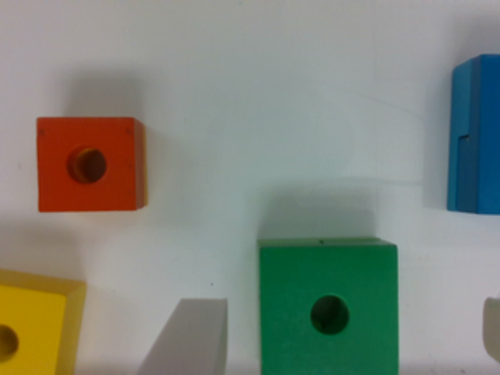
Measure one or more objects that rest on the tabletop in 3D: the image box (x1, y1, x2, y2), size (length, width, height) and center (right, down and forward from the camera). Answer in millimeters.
- red block: [38, 117, 145, 212], [41, 39, 30], [-68, -10, 217] mm

